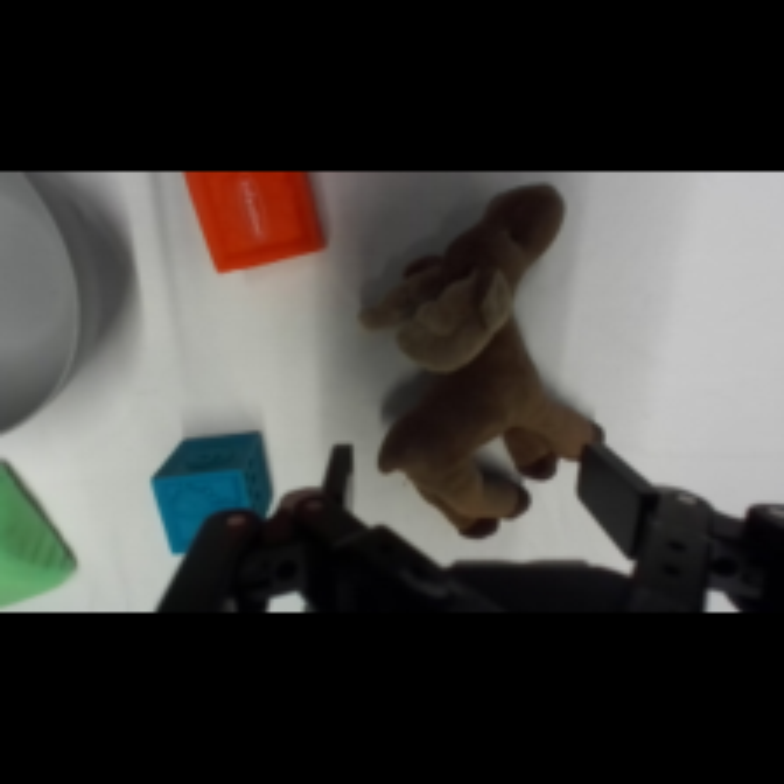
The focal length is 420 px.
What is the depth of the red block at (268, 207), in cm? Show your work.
True size ~ 5.7 cm
Opposite edges: (200, 225), (312, 197)
Size in the image = sqrt((312 - 200)**2 + (225 - 197)**2) = 115 px
Distance = focal length * true size / size in the image = 420 * 5.7 / 115 = 20.8 cm
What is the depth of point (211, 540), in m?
0.096
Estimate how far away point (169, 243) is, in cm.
25.9
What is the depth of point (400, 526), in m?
0.331
